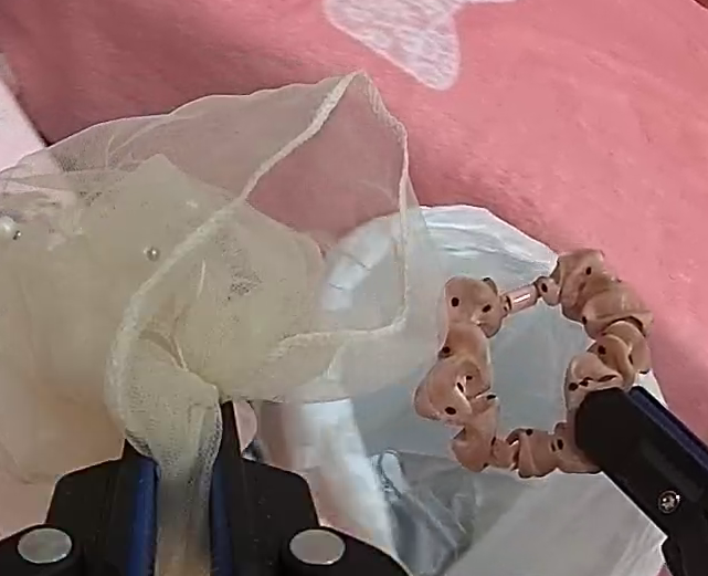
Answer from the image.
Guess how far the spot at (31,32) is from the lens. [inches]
Estimated at 19.5 inches.
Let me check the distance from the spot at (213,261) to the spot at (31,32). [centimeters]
That's roughly 49.9 centimeters.
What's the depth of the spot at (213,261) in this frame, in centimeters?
It's about 11.3 centimeters away.
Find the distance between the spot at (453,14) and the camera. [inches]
Roughly 20.4 inches.
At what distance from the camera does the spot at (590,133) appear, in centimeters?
50.1 centimeters from the camera.
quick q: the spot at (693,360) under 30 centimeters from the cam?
No.
